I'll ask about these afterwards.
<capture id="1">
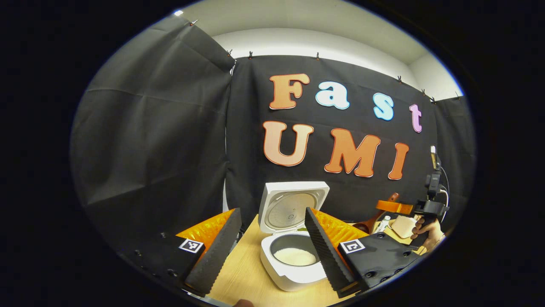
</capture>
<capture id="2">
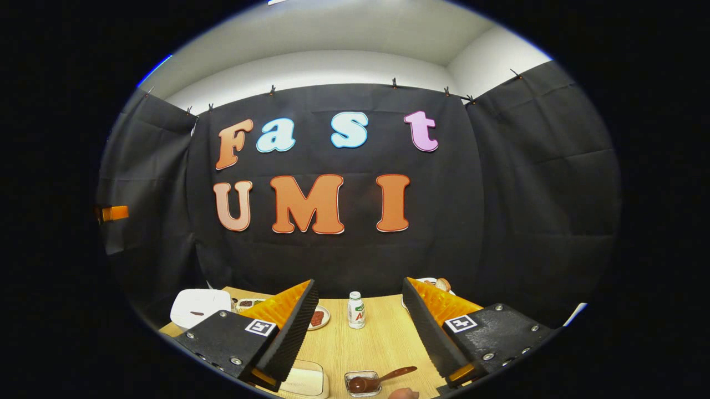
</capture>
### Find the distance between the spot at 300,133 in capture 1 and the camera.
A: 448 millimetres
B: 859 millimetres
B

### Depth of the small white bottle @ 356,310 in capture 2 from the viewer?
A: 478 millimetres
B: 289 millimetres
A

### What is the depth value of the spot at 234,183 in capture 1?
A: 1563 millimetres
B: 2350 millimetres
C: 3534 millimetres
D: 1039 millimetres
D

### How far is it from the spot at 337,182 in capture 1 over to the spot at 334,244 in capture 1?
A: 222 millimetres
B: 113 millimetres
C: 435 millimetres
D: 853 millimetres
D

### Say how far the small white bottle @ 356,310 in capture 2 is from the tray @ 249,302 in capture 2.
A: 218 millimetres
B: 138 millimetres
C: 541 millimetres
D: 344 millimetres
C

